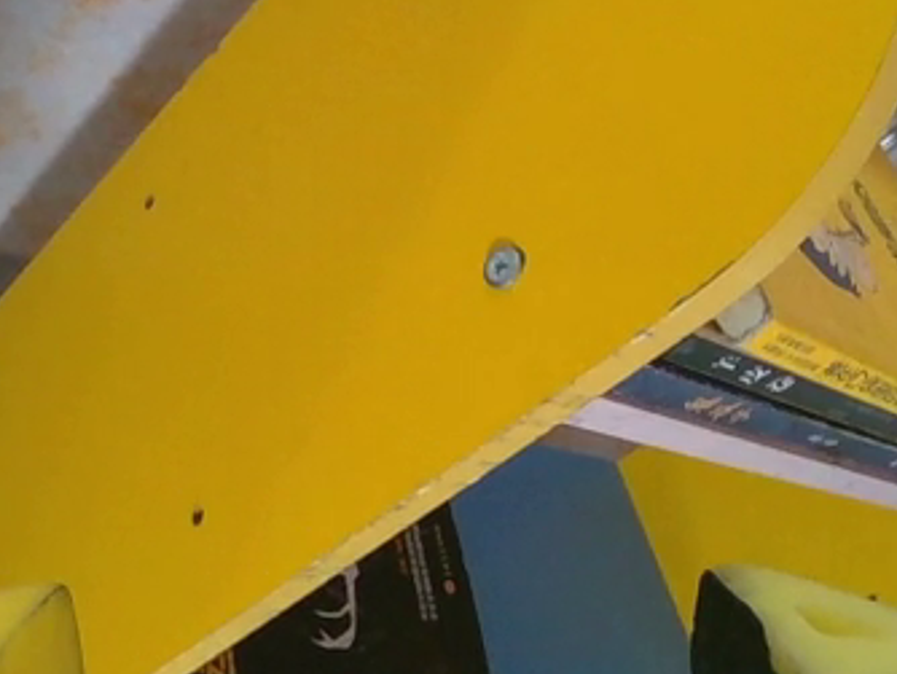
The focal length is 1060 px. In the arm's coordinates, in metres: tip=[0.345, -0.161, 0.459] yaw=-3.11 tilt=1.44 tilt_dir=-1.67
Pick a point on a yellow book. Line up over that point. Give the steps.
Yellow book: pixel (866, 312)
Going straight down, the gripper lands: below the picture
Offset right in the picture ≈ 0.173 m
Offset up in the picture ≈ 0.173 m
Picture right, in the arm's axes = (cos(yaw), sin(yaw)) = (cos(-3.11), sin(-3.11)) = (-1.000, -0.032)
Picture up, in the arm's axes = (-sin(yaw), cos(yaw)) = (0.032, -1.000)
Move = offset right × picture right + offset up × picture up = 0.173 × (-1.000, -0.032) + 0.173 × (0.032, -1.000) = (-0.167, -0.179) m
New position = tip + move = (0.345, -0.161) + (-0.167, -0.179) = (0.178, -0.340) m
Distance to move = √((-0.167)² + (-0.179)²) = 0.245 m
Lined up to begin with (within 0.02 m)? 0.245 ≥ 0.02, so no
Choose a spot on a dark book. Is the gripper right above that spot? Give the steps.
Dark book: pixel (377, 659)
Going straight down, the gripper lands: below the picture
Offset right in the picture ≈ 0.217 m
Offset up in the picture ≈ 0.201 m
Picture right, in the arm's axes = (cos(yaw), sin(yaw)) = (cos(-3.11), sin(-3.11)) = (-1.000, -0.032)
Picture up, in the arm's axes = (-sin(yaw), cos(yaw)) = (0.032, -1.000)
Move = offset right × picture right + offset up × picture up = 0.217 × (-1.000, -0.032) + 0.201 × (0.032, -1.000) = (-0.211, -0.208) m
New position = tip + move = (0.345, -0.161) + (-0.211, -0.208) = (0.134, -0.369) m
Distance to move = √((-0.211)² + (-0.208)²) = 0.296 m
Lined up (within 0.02 m)? 0.296 ≥ 0.02, so no
